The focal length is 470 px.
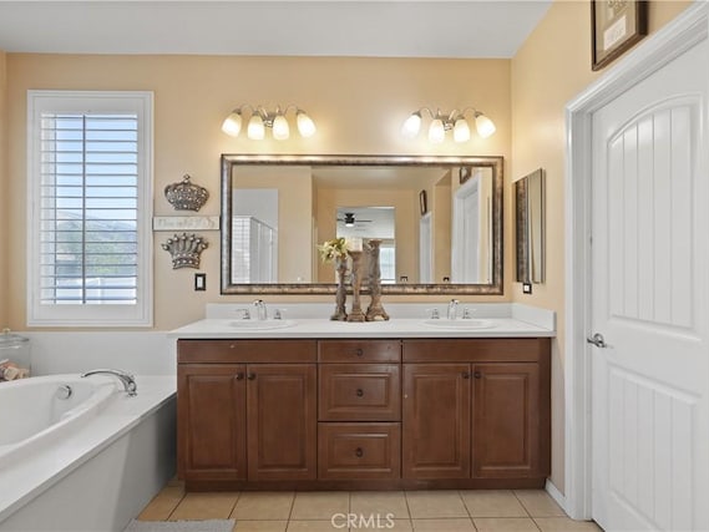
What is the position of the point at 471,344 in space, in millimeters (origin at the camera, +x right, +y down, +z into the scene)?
(607, 407, 2453)

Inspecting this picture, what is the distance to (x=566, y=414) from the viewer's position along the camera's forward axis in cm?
227

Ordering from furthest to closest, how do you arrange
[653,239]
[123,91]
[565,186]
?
[123,91] → [565,186] → [653,239]

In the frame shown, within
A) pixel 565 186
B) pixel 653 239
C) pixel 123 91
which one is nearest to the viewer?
pixel 653 239

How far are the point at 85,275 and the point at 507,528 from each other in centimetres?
277

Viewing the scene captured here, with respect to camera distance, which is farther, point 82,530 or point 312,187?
point 312,187

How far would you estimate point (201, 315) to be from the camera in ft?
9.93

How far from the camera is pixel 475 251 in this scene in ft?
9.91

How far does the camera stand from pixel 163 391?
267 centimetres

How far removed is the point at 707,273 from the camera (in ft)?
4.77

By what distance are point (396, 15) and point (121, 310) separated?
240 centimetres

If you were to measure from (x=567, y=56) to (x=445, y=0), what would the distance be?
68cm

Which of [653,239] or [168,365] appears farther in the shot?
[168,365]

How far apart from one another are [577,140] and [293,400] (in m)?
1.87

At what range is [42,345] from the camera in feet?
9.80

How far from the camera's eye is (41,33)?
2760mm

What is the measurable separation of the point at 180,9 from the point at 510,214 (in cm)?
223

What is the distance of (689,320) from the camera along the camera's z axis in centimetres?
155

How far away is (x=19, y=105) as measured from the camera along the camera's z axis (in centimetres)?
299

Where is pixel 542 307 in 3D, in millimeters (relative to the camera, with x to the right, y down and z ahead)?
(1018, 223, 2558)

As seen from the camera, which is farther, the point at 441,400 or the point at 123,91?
the point at 123,91

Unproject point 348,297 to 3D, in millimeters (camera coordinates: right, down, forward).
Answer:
(-40, 202, 3061)

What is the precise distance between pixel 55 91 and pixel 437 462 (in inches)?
125
